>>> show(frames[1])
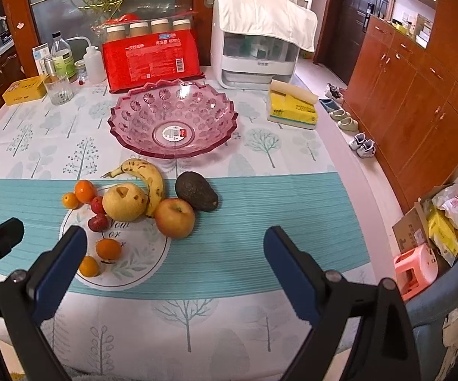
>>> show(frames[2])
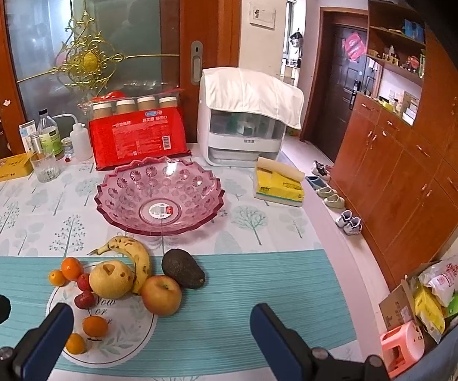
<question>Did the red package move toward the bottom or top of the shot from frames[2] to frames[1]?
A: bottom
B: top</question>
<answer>B</answer>
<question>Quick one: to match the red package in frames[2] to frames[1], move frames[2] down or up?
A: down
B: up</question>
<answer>B</answer>
